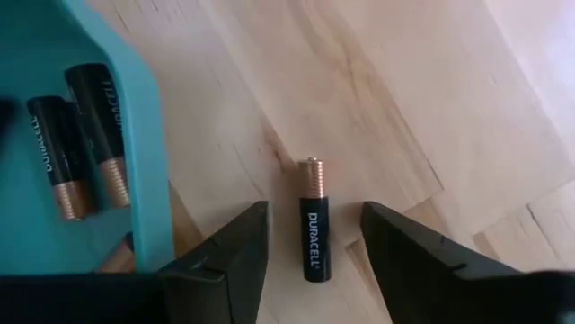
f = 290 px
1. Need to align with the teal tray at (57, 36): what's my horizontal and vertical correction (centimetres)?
9.3 cm to the left; 6.2 cm up
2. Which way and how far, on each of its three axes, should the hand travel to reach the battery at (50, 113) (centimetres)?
9.3 cm to the left; 3.7 cm up; 0.2 cm forward
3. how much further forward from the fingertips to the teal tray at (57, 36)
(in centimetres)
~1.4 cm
